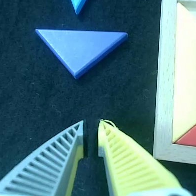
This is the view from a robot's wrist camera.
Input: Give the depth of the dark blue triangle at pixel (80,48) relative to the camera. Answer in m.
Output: Approximately 0.153 m.
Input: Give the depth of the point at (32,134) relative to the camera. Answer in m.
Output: Approximately 0.152 m.
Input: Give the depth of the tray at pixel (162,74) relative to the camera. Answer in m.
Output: Approximately 0.150 m.
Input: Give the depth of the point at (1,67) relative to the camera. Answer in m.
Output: Approximately 0.165 m.
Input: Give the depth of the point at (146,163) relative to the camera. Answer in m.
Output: Approximately 0.096 m.
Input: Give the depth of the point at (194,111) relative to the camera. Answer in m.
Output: Approximately 0.143 m.
